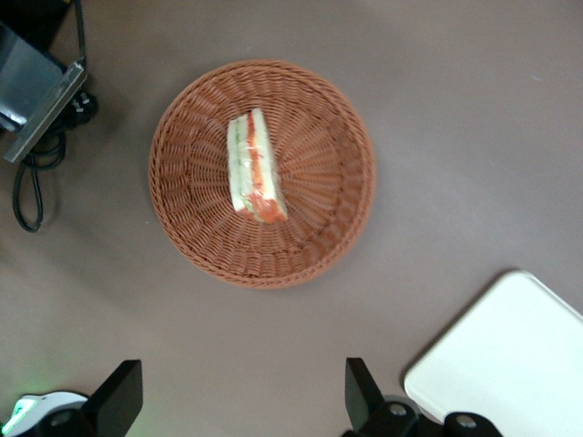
how wide would u say the round reddish-brown basket is
Use centimeters. Roughly 29.2 cm.
Find the depth of the cream tray. Use centimeters. Roughly 54.7 cm.
